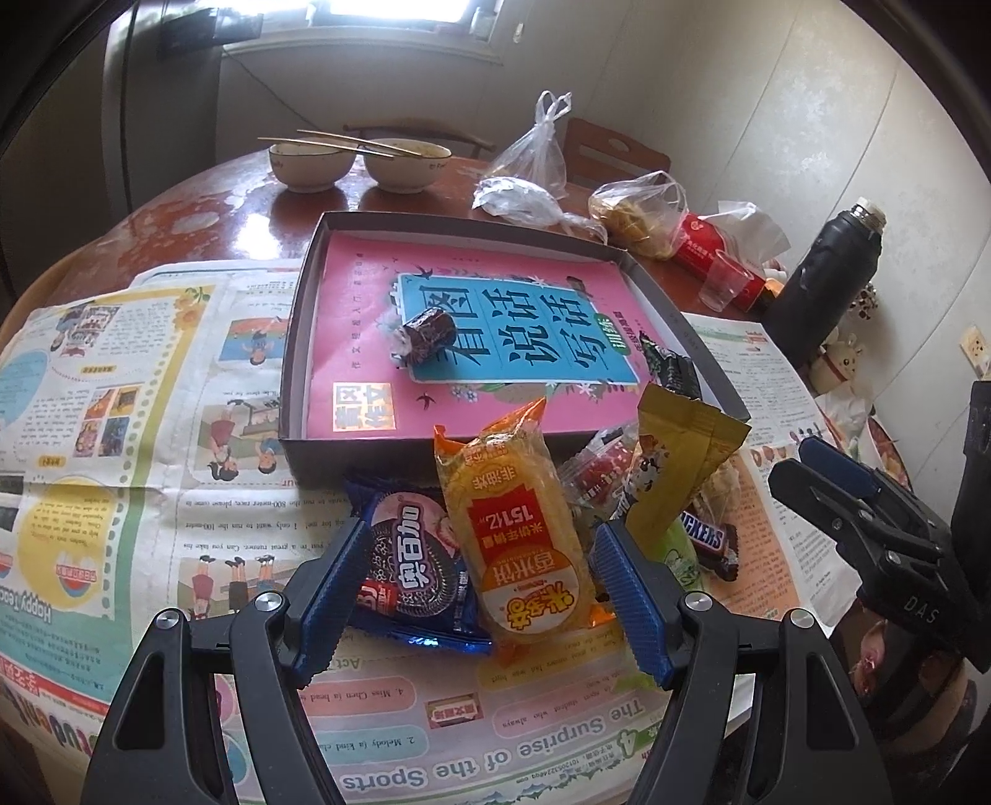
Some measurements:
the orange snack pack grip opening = 0.044 m.
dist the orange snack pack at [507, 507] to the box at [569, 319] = 0.204 m.
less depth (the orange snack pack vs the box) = The orange snack pack.
